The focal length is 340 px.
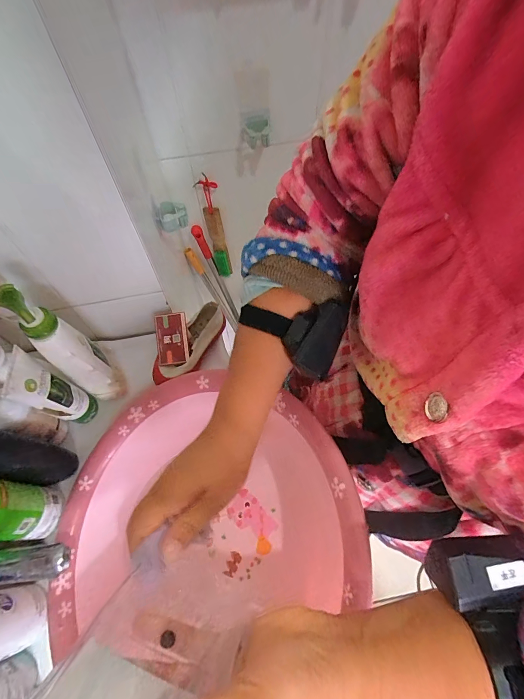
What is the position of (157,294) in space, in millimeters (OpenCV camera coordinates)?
(-163, -86, 530)

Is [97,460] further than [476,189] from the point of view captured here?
Yes

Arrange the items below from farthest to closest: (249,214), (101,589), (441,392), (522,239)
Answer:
(249,214)
(101,589)
(441,392)
(522,239)

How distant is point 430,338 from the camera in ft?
0.758

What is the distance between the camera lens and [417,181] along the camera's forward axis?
200 millimetres

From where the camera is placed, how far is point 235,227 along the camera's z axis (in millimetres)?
850

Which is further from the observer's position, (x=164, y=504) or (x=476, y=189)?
(x=164, y=504)

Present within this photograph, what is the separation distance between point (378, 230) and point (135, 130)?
0.728 meters

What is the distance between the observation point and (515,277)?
0.176 meters

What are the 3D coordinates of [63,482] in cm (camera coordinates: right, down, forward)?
(-28.9, 19.3, 49.3)

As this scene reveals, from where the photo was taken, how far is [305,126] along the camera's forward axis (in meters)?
0.678

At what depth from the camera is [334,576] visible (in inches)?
16.43

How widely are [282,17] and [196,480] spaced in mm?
645

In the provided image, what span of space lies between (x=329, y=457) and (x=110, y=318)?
1.348ft

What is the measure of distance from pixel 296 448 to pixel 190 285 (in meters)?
0.617

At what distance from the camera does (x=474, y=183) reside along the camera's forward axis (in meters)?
0.182

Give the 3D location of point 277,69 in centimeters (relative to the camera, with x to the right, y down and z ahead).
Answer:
(2.5, -46.3, 56.0)

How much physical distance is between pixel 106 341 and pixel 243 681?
502 millimetres

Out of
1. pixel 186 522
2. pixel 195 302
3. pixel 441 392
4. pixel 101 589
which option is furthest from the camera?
pixel 195 302

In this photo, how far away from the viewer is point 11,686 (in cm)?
35.5

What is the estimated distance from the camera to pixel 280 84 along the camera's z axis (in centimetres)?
58.6

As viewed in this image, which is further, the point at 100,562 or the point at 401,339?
the point at 100,562

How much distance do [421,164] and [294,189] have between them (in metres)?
0.130
